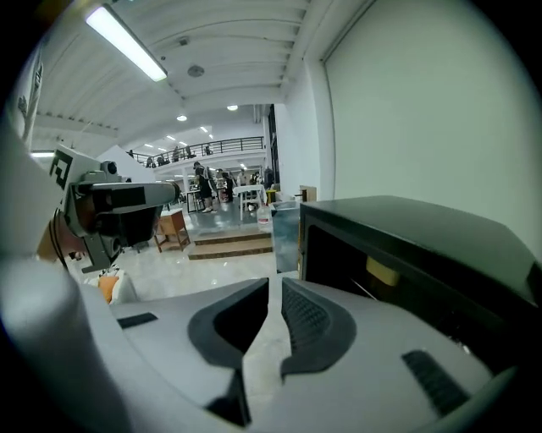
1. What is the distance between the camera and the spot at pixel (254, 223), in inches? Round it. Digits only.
105
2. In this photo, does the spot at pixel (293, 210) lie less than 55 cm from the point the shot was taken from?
No
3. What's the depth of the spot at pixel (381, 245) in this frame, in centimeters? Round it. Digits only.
11
